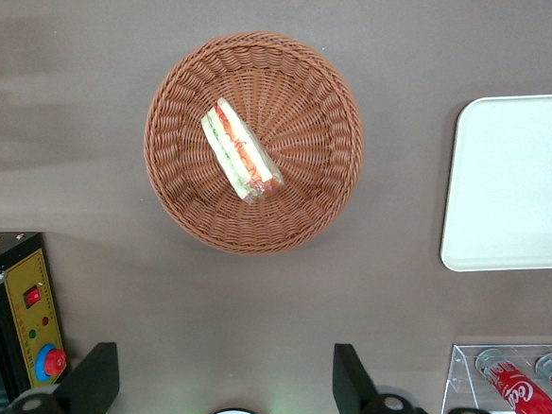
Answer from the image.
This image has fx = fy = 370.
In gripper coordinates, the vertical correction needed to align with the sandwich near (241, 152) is 10 centimetres up.
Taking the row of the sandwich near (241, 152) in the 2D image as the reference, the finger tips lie below it.
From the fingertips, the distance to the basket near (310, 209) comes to 40 centimetres.
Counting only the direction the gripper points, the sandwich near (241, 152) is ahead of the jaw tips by 30 centimetres.
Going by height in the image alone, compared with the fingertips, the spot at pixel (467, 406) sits lower.
